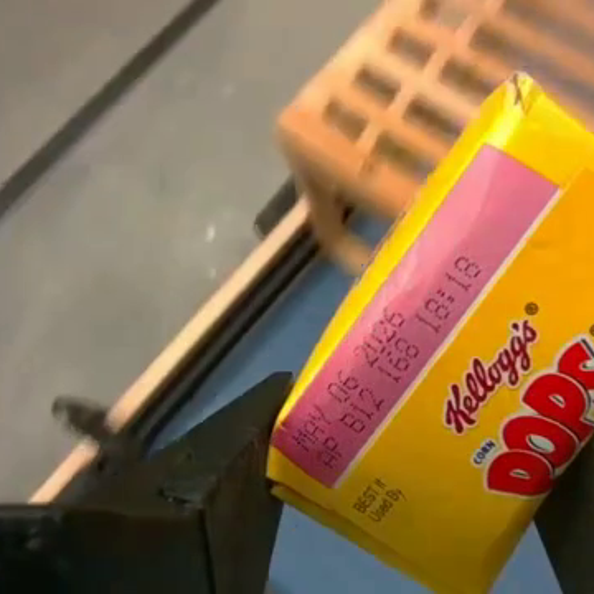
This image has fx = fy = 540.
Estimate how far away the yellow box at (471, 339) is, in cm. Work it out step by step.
True span ≈ 4.1 cm
Endpoints: (372, 262), (593, 434)
Span in the image = √((593 − 372)² + (434 − 262)²) = 280 px
Depth = focal length × true span ÷ span in the image = 540 × 4.1 ÷ 280 = 7.9 cm
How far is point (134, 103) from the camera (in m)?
1.556
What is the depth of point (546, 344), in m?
0.076
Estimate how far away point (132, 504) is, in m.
0.057
